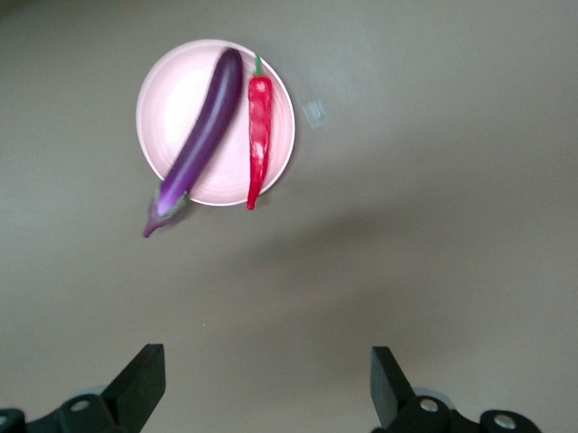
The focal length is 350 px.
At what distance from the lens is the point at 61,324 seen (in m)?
0.552

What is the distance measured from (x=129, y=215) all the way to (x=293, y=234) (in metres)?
0.235

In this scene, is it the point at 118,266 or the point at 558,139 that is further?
the point at 118,266

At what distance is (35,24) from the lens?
440mm

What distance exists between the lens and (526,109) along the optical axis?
42.1 cm

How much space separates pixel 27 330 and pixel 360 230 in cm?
55.2

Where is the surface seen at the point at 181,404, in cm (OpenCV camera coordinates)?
(-18.1, 30.4, 57.3)

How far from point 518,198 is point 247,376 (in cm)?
46.7

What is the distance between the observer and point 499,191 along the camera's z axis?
448mm

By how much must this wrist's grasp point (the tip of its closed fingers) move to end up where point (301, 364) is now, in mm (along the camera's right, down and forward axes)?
(25, 160, 372)

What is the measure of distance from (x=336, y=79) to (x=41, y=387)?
68.0 cm

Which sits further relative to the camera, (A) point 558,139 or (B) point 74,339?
(B) point 74,339

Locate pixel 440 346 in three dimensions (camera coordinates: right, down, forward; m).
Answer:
(0.217, 0.185, 0.509)

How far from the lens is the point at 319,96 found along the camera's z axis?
436mm

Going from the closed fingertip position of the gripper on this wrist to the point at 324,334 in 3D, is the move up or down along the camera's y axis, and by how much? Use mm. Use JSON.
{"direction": "down", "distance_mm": 107}

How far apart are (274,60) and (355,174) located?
17.5 cm

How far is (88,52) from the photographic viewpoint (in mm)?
444

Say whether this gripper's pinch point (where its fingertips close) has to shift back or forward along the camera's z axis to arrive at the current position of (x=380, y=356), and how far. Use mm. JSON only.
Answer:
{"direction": "back", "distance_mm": 27}

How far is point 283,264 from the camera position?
1.630ft

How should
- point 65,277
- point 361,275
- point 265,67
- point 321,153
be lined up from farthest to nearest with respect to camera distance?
point 65,277 > point 361,275 > point 321,153 > point 265,67

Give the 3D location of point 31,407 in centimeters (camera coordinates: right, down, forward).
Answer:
(-45.0, 32.3, 60.0)

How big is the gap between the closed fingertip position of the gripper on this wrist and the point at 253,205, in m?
0.279

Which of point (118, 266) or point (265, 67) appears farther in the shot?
point (118, 266)

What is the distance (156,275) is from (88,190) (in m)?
0.154

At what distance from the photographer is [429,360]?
1.694 ft

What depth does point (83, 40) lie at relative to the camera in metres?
0.440

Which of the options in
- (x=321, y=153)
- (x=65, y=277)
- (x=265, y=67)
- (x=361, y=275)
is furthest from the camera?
(x=65, y=277)
